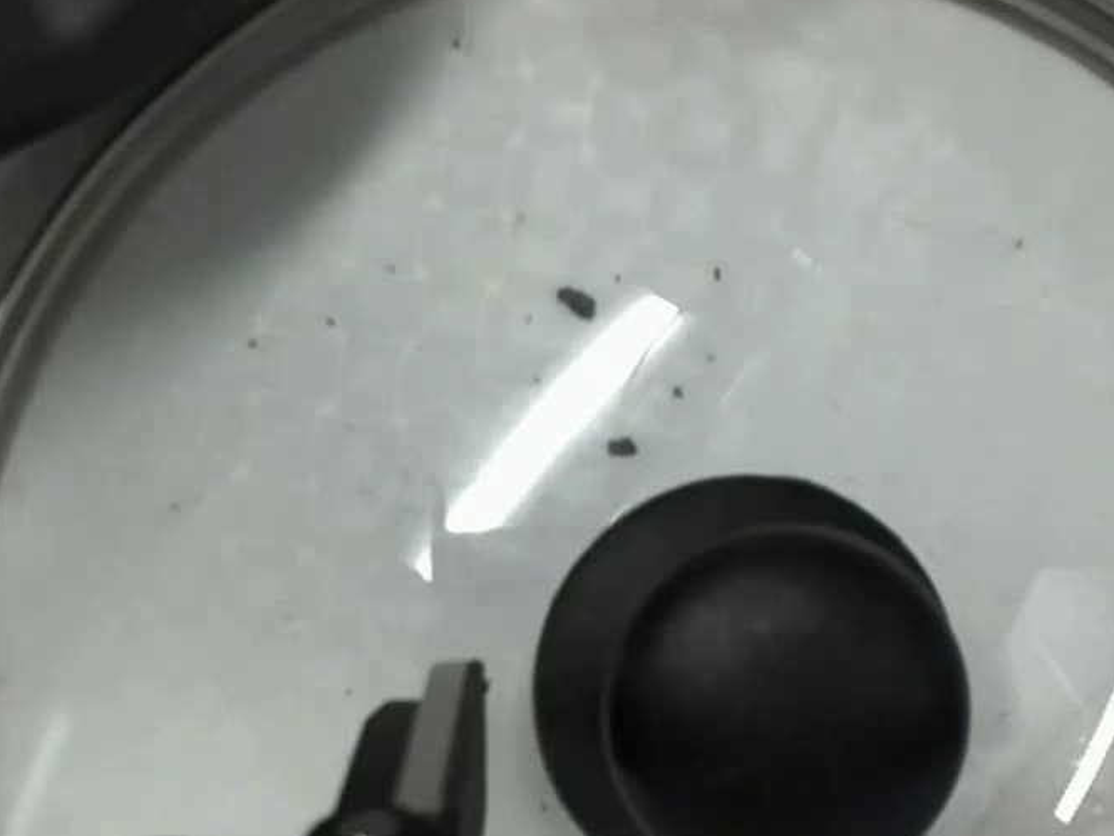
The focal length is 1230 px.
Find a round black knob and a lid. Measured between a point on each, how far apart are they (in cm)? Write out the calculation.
Round black knob: pixel (751, 689), depth ≈ 16.2 cm
Lid: pixel (624, 312), depth ≈ 21.1 cm
Difference in the image plane ≈ 6.2 cm
Depth difference = 21.1 − 16.2 = 4.9 cm
Distance = √(difference in the image plane² + depth difference²) = √(6.2² + 4.9²) = 7.9 cm
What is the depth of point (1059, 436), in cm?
21.3
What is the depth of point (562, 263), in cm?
21.0
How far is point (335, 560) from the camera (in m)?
0.210
